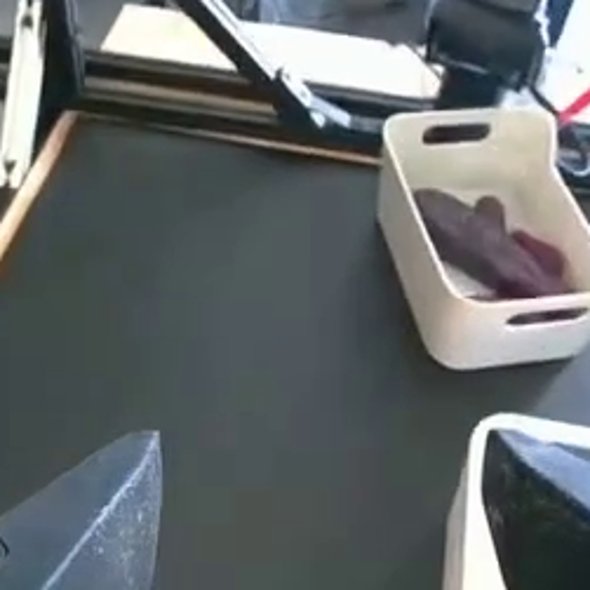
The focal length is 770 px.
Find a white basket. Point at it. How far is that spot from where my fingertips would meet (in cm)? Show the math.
Where the fingertips would meet: pixel (346, 477), depth ≈ 10.9 cm
White basket: pixel (494, 156), depth ≈ 64.1 cm
Forward = object depth - fingertip depth = 64.1 - 10.9 = 53.2 cm
Right of the fingertips ≈ 17.6 cm
Down from the fingertips ≈ -17.8 cm
Total distance = √(forward² + right² + down²) = √(53.2² + 17.6² + (-17.8)²) = 58.8 cm
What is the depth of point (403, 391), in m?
0.538
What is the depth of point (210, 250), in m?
0.614
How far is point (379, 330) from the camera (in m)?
0.572
